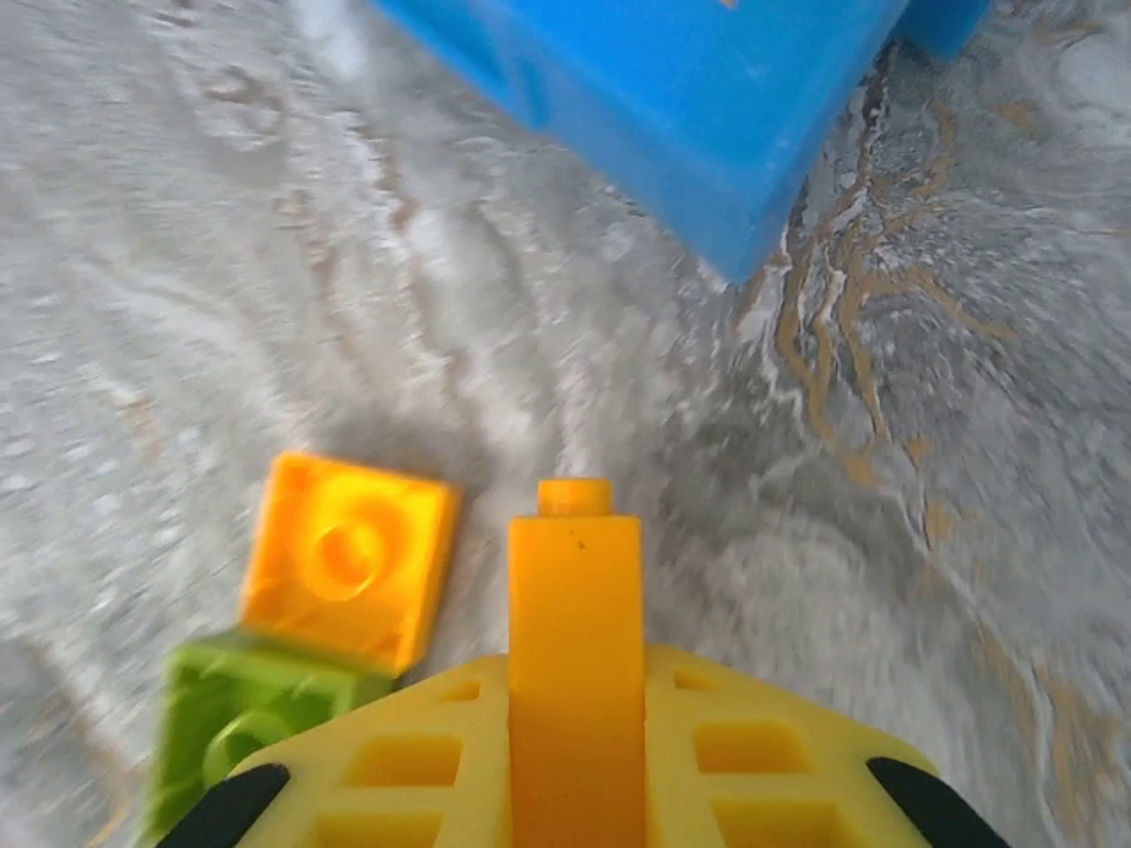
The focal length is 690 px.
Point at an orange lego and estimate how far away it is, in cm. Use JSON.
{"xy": [356, 539], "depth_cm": 11.9}
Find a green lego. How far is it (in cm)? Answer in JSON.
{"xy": [241, 689], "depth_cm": 11.2}
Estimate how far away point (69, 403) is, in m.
0.14
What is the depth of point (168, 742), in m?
0.11
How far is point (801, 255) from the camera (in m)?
0.12
